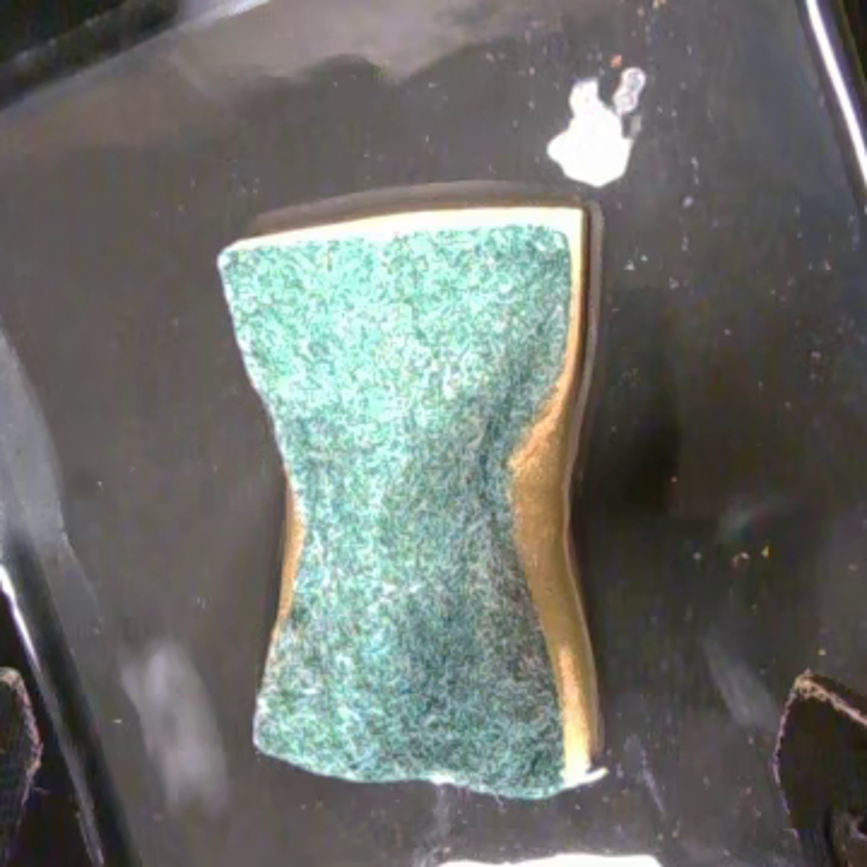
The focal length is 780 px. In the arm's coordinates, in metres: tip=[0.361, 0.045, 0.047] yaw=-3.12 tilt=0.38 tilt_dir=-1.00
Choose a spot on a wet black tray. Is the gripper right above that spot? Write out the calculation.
Wet black tray: pixel (795, 362)
Where the gripper would land: (460, 586)
Offset right in the picture ≈ 0.056 m
Offset up in the picture ≈ 0.043 m
Picture right, in the arm's axes = (cos(yaw), sin(yaw)) = (cos(-3.12), sin(-3.12)) = (-1.000, -0.022)
Picture up, in the arm's axes = (-sin(yaw), cos(yaw)) = (0.022, -1.000)
Move = offset right · picture right + offset up · picture up = 0.056 · (-1.000, -0.022) + 0.043 · (0.022, -1.000) = (-0.055, -0.044) m
Goal = tip + move = (0.361, 0.045) + (-0.055, -0.044) = (0.306, 0.001) m
Distance to move = √((-0.055)² + (-0.044)²) = 0.070 m
Lined up (within 0.02 m)? 0.070 ≥ 0.02, so no
